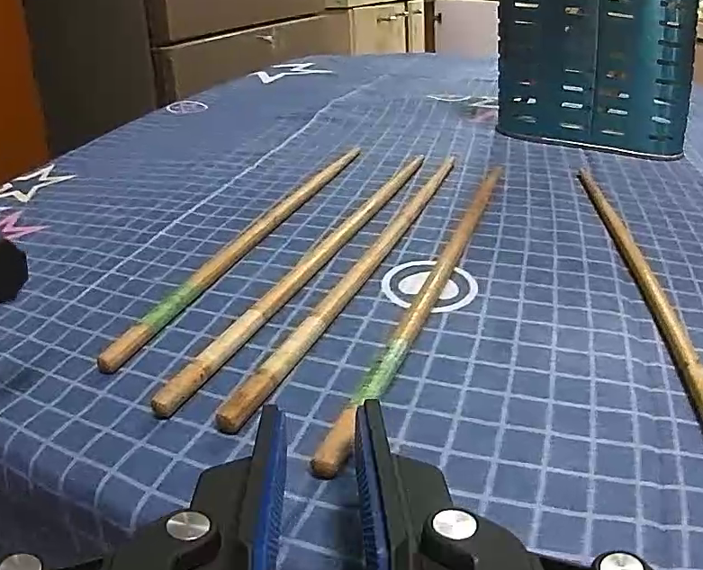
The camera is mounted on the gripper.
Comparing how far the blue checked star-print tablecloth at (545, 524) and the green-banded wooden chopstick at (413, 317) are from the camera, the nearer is the blue checked star-print tablecloth.
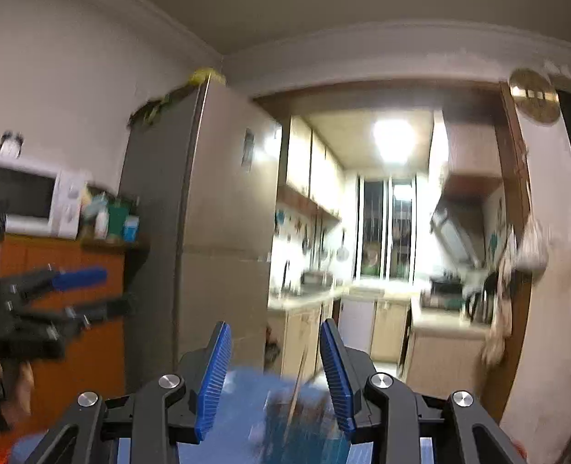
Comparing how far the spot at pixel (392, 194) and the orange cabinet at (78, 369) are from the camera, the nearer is the orange cabinet at (78, 369).
